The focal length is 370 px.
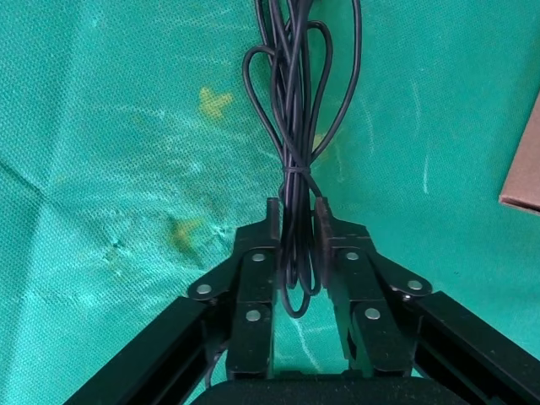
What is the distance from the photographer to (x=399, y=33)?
0.582 ft

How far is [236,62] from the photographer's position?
15.6cm

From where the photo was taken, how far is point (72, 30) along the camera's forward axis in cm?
13.4

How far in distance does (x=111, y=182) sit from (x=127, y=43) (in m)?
0.06

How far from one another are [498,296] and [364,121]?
0.543ft

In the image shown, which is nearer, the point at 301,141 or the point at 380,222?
the point at 301,141

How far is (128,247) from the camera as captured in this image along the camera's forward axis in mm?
159

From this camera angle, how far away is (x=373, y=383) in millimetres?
64

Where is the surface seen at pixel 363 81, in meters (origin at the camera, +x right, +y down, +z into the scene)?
(0.045, -0.058, 0.177)

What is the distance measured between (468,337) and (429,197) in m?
0.14

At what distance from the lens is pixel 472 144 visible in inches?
8.21

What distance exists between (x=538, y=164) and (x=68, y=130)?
24.0 centimetres

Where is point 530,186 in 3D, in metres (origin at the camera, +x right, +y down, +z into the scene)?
(0.150, -0.009, 0.208)

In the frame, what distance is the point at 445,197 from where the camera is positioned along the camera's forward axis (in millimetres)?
211

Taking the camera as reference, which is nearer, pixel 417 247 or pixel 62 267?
pixel 62 267

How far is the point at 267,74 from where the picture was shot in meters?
0.16
